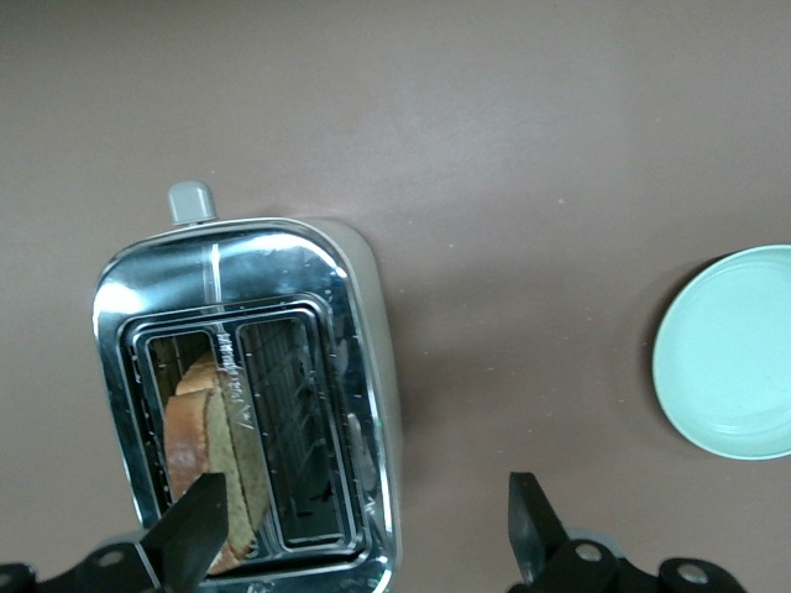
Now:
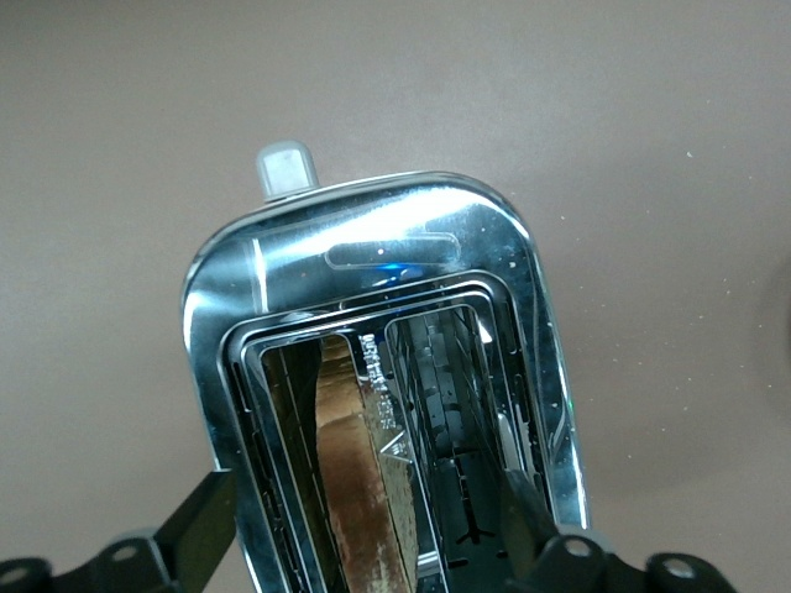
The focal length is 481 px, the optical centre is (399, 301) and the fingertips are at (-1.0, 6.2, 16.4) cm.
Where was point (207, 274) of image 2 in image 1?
[110, 281]
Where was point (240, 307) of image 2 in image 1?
[133, 306]
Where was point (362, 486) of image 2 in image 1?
[189, 437]
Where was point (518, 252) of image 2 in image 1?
[332, 283]
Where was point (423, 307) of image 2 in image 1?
[266, 316]
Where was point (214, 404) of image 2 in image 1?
[112, 375]
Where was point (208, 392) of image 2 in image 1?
[108, 366]
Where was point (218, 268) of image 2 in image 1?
[118, 278]
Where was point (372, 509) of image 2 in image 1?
[194, 453]
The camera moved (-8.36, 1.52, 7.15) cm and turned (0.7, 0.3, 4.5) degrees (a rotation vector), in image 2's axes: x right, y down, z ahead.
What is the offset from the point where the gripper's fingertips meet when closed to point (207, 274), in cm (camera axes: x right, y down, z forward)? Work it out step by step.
Match in image 1: (110, 281)
Lens distortion: small
Corrected for the turn = (110, 281) rotated by (-0.7, -0.3, -4.5) degrees = (106, 310)
Shift in x = 106 - 207 = -101 px
Pixels from centre = 106 - 399 = -293 px
Depth = (focal length · move right - pixels from centre · move ahead) / shift = (481 · (-8.36) - (-293) · 7.15) / (-101) = (-4021.16 - (-2094.95)) / (-101) = -1926.21 / (-101) = 19.1 cm
Right of the camera = (x - centre x) · depth / focal length = (207 - 399) · 19.1 / 481 = -7.6 cm
Down from the camera = (y - centre y) · depth / focal length = (274 - 301) · 19.1 / 481 = -1.1 cm
From the fingertips = (right, down, depth) - fingertips = (-7.6, -1.1, 19.1) - (-1.0, 6.2, 16.4) = (-6.6, -7.3, 2.7) cm
Between the fingers? no
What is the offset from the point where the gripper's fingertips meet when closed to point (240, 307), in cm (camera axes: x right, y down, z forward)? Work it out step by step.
Match in image 1: (133, 306)
Lens distortion: small
Corrected for the turn = (133, 306) rotated by (-0.7, -0.3, -4.5) degrees = (131, 333)
Shift in x = 131 - 240 = -109 px
Pixels from centre = 131 - 399 = -268 px
Depth = (focal length · move right - pixels from centre · move ahead) / shift = (481 · (-8.36) - (-268) · 7.15) / (-109) = (-4021.16 - (-1916.2)) / (-109) = -2104.96 / (-109) = 19.3 cm
Right of the camera = (x - centre x) · depth / focal length = (240 - 399) · 19.3 / 481 = -6.4 cm
Down from the camera = (y - centre y) · depth / focal length = (307 - 301) · 19.3 / 481 = 0.2 cm
From the fingertips = (right, down, depth) - fingertips = (-6.4, 0.2, 19.3) - (-1.0, 6.2, 16.4) = (-5.4, -6.0, 2.9) cm
Between the fingers? no
